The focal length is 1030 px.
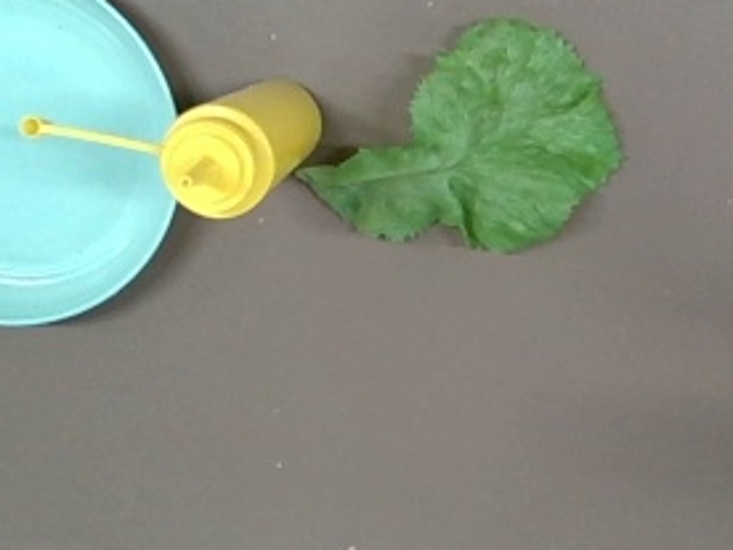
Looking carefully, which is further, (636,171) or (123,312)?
(123,312)

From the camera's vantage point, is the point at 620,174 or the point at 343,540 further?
the point at 343,540

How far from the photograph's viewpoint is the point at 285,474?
2.043ft

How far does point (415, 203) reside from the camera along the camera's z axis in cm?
55.7

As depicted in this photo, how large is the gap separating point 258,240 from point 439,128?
12.2cm

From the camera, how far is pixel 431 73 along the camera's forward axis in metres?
0.55

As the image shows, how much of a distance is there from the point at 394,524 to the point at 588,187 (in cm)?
23.4

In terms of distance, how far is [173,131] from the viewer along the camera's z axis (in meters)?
0.42

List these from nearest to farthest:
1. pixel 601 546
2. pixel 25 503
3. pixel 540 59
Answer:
pixel 540 59
pixel 601 546
pixel 25 503

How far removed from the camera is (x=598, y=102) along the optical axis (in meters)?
0.54

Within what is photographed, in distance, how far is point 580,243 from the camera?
563 mm

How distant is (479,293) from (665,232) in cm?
10.9

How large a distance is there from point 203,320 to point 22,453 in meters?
0.14

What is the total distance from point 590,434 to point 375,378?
0.13m

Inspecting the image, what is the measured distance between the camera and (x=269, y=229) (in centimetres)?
58.6

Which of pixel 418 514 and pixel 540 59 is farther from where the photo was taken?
pixel 418 514

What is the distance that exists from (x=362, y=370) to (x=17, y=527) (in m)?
0.23

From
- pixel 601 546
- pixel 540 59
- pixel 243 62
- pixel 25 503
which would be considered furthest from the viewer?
pixel 25 503

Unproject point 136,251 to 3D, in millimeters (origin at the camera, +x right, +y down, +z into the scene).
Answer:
(-122, -14, 578)

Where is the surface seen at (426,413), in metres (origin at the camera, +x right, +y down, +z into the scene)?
(0.036, 0.080, 0.601)

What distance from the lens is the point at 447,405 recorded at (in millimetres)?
598

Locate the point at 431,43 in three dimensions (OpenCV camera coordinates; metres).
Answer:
(0.035, -0.124, 0.548)

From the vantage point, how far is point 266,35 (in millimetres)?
559
